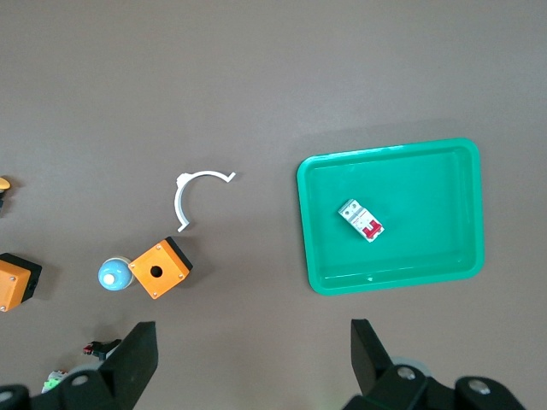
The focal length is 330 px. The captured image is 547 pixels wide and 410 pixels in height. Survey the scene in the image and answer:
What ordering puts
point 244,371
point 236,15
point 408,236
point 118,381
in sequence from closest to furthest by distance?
point 118,381 < point 236,15 < point 408,236 < point 244,371

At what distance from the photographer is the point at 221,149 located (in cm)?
61.6

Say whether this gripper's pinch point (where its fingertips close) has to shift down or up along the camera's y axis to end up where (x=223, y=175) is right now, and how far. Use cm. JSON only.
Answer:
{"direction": "up", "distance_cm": 11.7}

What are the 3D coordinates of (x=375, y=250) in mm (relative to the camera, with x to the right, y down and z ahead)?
(193, 86, 639)

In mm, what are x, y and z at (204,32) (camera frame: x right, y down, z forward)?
(-127, -312, 587)

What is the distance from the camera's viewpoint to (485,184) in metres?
0.62

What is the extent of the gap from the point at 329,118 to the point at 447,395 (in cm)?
55.5

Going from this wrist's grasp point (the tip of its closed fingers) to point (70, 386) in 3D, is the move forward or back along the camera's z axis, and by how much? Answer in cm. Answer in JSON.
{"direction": "back", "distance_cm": 6.3}

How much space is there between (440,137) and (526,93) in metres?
0.17

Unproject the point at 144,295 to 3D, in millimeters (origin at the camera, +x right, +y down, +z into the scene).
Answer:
(-262, 177, 656)

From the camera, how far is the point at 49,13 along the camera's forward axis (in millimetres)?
583

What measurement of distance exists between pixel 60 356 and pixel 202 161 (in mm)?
502

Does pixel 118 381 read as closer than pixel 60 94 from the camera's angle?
Yes

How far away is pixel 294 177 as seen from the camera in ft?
2.04

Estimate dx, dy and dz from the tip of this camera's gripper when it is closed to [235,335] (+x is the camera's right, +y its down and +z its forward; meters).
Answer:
(-0.070, 0.201, 0.503)

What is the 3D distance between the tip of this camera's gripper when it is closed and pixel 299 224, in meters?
0.48

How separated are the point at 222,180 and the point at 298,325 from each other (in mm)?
326

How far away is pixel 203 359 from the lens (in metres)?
0.67

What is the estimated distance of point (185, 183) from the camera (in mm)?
612

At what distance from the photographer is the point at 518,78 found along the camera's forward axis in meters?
0.60

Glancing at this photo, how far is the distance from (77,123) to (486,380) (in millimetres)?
701

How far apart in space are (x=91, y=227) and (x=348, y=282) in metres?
0.51

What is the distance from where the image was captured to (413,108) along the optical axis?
1.984 feet

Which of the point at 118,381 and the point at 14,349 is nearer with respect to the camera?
the point at 118,381

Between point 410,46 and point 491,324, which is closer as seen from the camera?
point 410,46

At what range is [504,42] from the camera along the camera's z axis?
1.930ft

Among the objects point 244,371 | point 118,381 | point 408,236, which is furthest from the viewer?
point 244,371
